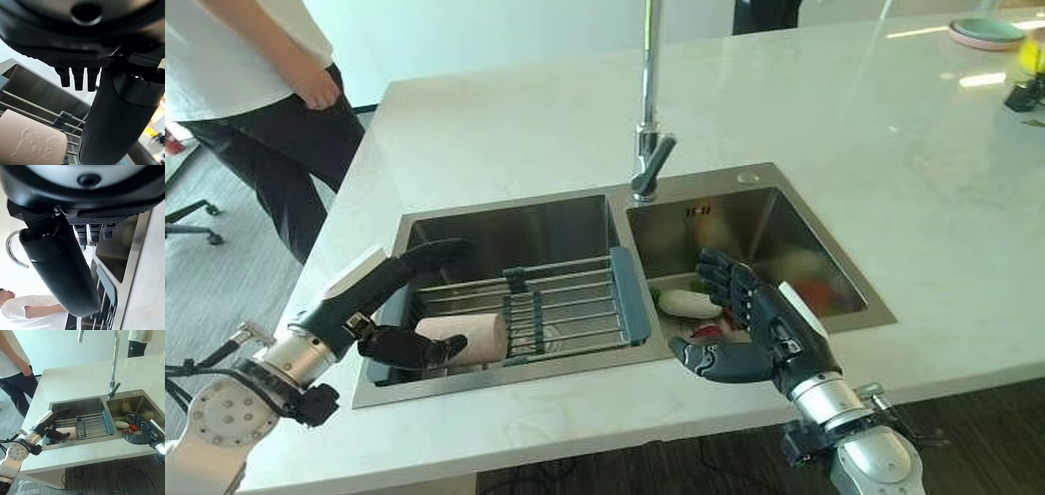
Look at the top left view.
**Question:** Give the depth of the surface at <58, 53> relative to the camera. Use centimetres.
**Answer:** The depth is 6.5 cm.

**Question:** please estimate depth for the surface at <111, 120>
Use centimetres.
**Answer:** Estimated at 7.3 cm.

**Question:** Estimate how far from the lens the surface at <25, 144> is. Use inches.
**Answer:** 4.7 in.

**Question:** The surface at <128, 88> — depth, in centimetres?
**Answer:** 6.0 cm, roughly.

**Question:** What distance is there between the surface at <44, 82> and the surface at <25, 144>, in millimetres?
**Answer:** Best guess: 355 mm.

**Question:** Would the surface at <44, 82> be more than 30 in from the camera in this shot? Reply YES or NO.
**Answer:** NO.

